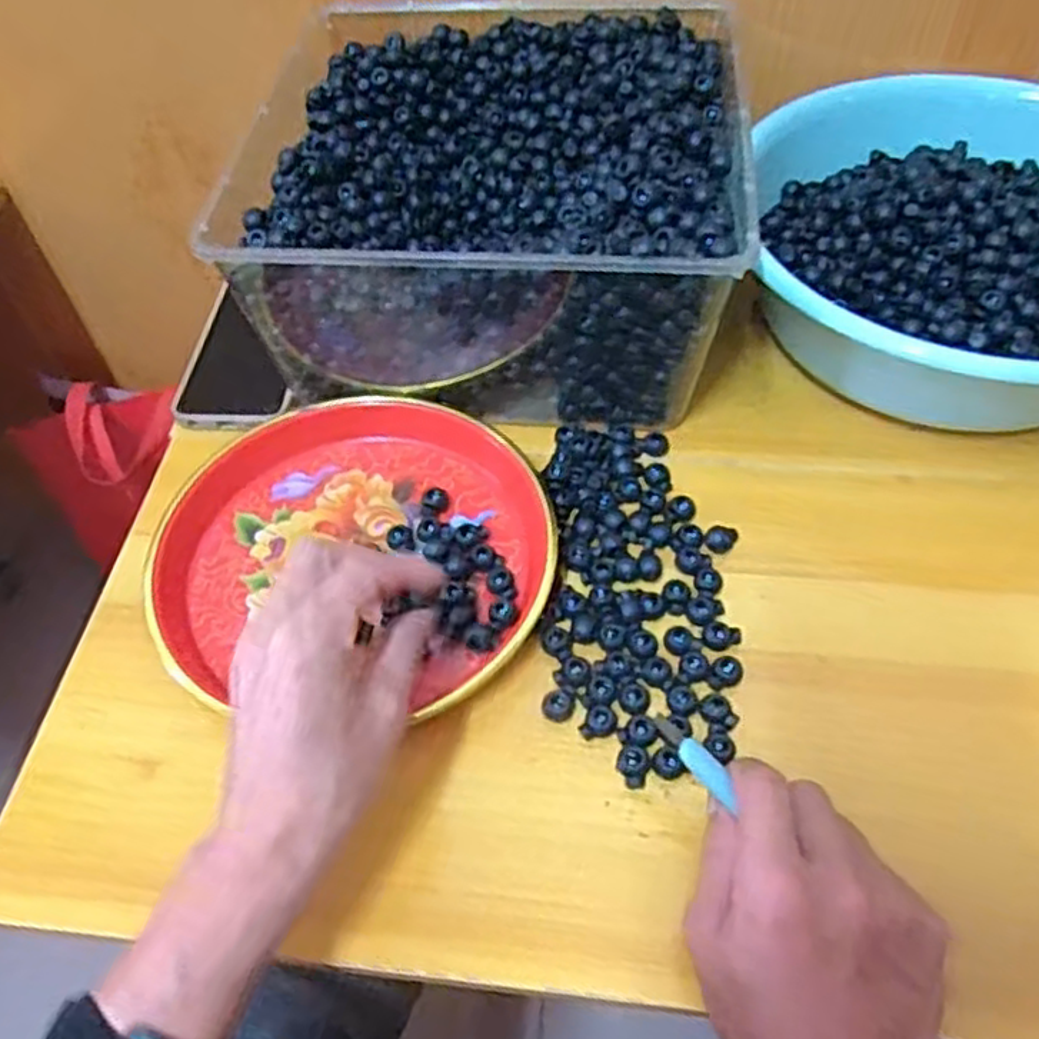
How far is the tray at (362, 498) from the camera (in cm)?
50.1
